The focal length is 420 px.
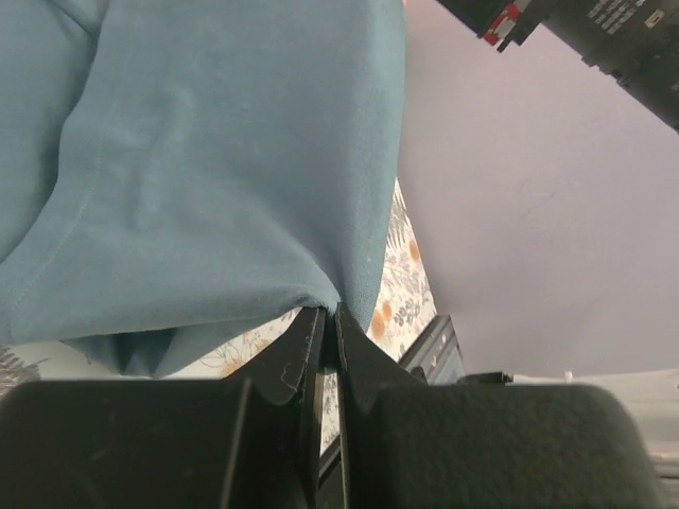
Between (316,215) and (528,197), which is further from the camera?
(528,197)

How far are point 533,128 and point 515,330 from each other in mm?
345

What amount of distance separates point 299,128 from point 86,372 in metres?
0.187

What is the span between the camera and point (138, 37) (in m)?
0.269

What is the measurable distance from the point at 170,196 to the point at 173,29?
0.124 m

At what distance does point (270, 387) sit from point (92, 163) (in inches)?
8.53

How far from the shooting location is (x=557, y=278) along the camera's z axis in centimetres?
68.1

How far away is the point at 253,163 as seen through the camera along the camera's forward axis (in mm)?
222

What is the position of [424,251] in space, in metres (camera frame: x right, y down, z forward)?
(0.174, -0.012, 0.773)

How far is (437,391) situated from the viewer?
1.27 inches

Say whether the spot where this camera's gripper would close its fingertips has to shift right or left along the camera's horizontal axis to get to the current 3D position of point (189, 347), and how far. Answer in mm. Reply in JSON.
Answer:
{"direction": "left", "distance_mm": 75}

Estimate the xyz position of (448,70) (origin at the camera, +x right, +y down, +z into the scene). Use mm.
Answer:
(193, -310, 681)

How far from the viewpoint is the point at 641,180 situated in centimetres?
59.4

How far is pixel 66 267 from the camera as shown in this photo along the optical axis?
0.205m

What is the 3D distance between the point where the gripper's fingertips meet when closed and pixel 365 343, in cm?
5.1

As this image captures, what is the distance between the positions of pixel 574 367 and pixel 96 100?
2.549 ft

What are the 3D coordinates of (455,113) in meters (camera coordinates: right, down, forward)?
(0.208, -0.241, 0.691)

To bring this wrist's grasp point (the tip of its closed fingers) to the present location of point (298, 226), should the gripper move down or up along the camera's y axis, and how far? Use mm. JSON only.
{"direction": "up", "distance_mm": 33}

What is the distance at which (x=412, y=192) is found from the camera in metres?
0.754

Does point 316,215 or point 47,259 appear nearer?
point 316,215

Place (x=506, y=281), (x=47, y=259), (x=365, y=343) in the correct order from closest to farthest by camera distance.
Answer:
(x=365, y=343), (x=47, y=259), (x=506, y=281)

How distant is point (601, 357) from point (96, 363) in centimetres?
73.7

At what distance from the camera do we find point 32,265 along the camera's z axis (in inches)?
8.13

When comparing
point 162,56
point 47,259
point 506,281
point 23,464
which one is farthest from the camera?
point 506,281

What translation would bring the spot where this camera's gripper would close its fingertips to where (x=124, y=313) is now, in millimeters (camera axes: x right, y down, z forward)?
(-88, 6, 30)

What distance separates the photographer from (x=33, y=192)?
9.00 inches
